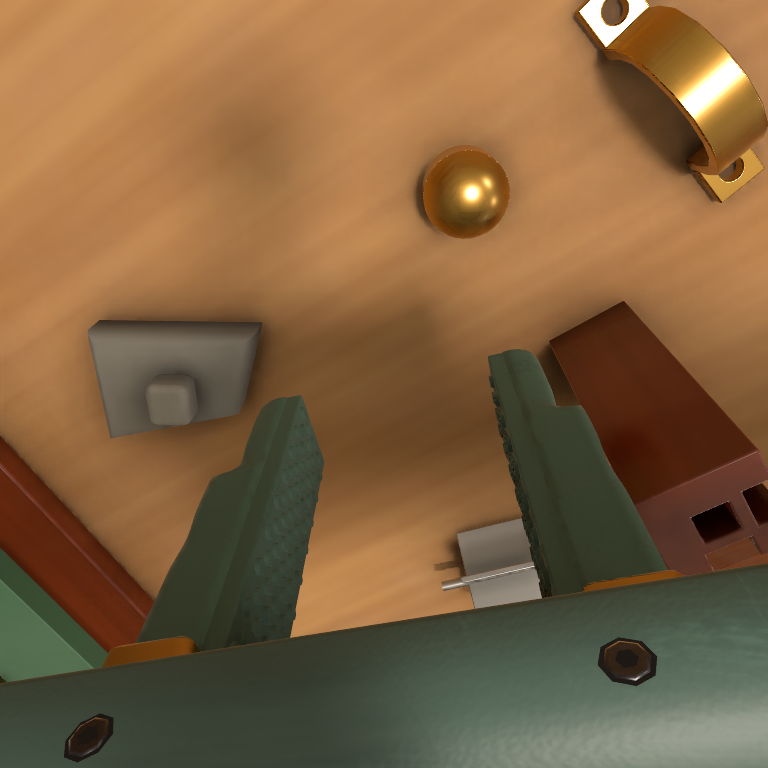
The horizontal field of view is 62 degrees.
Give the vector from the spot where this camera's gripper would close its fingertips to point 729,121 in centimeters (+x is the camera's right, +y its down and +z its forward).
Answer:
(8.8, -7.6, 1.9)

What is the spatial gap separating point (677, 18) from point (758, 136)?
4.0 cm

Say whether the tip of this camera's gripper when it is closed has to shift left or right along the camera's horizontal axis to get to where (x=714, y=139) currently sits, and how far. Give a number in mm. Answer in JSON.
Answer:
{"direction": "right", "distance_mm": 85}

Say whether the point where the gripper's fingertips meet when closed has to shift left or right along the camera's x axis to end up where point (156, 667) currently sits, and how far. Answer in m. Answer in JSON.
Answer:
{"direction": "left", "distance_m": 0.028}

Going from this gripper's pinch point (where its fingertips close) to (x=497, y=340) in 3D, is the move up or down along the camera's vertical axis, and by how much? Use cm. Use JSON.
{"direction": "up", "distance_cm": 2.3}

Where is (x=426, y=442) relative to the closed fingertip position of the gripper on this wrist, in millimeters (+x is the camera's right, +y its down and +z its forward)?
(13, 17, 108)

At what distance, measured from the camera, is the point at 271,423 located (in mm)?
139

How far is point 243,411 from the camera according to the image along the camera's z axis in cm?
25.7

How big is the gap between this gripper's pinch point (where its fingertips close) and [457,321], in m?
0.092

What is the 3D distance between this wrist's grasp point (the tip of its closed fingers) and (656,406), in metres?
0.072

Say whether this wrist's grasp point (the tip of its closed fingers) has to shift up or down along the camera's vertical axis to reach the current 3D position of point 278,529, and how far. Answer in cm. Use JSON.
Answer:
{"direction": "down", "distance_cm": 1.9}

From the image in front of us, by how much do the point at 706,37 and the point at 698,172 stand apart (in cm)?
4.9

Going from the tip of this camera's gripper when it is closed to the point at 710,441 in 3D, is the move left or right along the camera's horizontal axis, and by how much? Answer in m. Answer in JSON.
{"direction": "right", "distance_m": 0.073}

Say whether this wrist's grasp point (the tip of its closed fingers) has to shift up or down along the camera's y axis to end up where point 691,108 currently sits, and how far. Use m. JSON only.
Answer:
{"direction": "up", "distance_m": 0.079}

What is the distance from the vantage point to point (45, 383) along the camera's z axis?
25.5 cm

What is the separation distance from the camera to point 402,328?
239 millimetres

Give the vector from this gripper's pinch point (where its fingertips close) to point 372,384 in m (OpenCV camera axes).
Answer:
(-0.009, -0.006, 0.097)

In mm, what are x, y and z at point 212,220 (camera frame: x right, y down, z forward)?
(-60, -57, 223)

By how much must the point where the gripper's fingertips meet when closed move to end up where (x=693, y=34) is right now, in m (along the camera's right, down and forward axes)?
(0.076, -0.097, 0.014)
